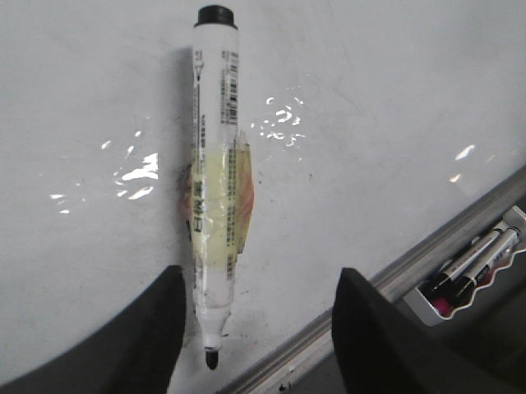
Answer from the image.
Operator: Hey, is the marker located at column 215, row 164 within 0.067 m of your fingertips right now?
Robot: Yes.
